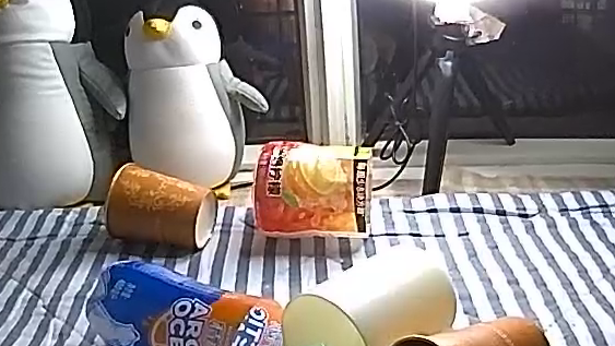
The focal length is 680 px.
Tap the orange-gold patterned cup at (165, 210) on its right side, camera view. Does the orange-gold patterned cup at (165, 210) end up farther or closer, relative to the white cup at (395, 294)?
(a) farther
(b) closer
a
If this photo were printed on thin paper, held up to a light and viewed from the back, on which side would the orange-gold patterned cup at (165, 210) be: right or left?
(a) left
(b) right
b
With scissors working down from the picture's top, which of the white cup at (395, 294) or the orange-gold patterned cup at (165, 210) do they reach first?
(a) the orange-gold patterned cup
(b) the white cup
a
